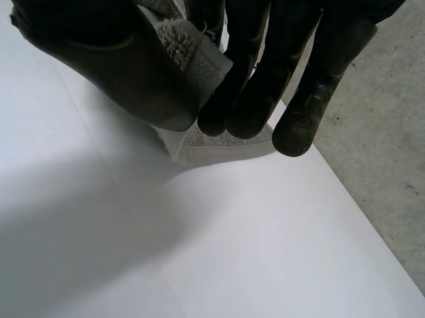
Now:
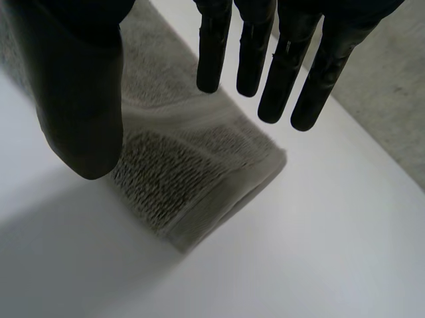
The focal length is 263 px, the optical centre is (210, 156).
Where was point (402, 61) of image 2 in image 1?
[415, 159]
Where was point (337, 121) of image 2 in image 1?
[342, 212]
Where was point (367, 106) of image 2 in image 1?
[374, 197]
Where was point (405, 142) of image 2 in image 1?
[412, 244]
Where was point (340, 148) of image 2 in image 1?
[345, 251]
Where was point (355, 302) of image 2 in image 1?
out of view
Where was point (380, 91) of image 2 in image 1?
[389, 184]
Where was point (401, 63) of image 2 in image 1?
[414, 161]
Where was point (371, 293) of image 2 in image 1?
out of view
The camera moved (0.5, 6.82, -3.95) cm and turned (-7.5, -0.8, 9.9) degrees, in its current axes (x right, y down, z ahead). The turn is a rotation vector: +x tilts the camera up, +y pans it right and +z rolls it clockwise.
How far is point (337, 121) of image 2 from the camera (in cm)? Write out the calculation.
In image 1: (342, 212)
Lens distortion: small
With the camera's turn undone = (342, 212) rotated by (7.5, 0.8, -9.9) degrees = (349, 154)
Shift in y = 154 − 121 = 33 px
Pixels from centre = 154 − 156 = -2 px
Depth = (focal length × move down − pixels from centre × move ahead) / shift = (263 × 6.82 − (-2) × (-3.95)) / 33 = (1793.66 − 7.9) / 33 = 1785.76 / 33 = 54.1 cm
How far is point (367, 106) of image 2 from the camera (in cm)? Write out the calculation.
In image 1: (374, 197)
Lens distortion: small
With the camera's turn undone = (374, 197) rotated by (7.5, 0.8, -9.9) degrees = (380, 134)
Shift in y = 134 − 106 = 28 px
Pixels from centre = 134 − 156 = -22 px
Depth = (focal length × move down − pixels from centre × move ahead) / shift = (263 × 6.82 − (-22) × (-3.95)) / 28 = (1793.66 − 86.9) / 28 = 1706.76 / 28 = 61.0 cm
